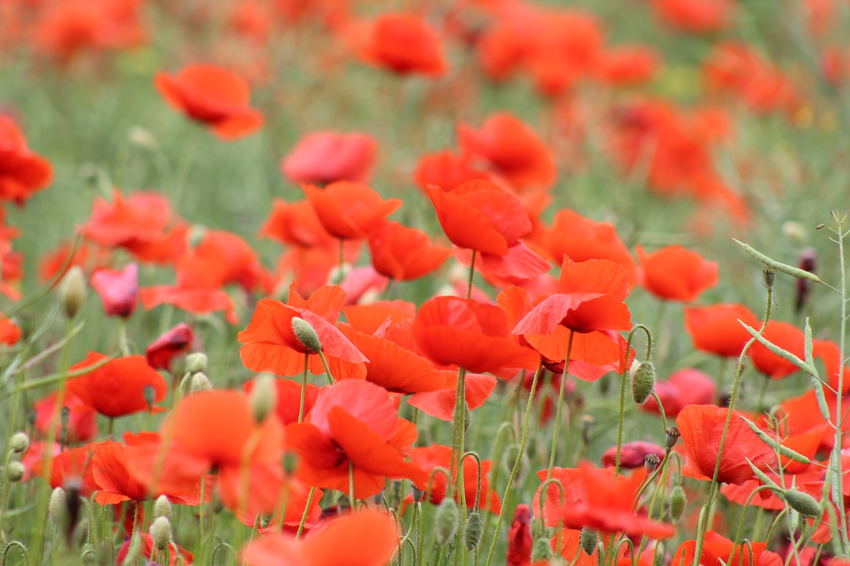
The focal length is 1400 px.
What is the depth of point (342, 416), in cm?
60.8
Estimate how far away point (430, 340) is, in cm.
67.5
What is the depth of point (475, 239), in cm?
74.7
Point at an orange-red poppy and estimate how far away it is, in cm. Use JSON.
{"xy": [354, 439], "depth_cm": 61.6}
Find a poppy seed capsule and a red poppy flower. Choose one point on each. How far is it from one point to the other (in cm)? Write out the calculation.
Poppy seed capsule: at (72, 291), depth ≈ 61.3 cm
Red poppy flower: at (215, 450), depth ≈ 54.9 cm
Difference in the image plane ≈ 9.5 cm
Depth difference = 61.3 − 54.9 = 6.4 cm
Total distance = √(difference in the image plane² + depth difference²) = √(9.5² + 6.4²) = 11.5 cm
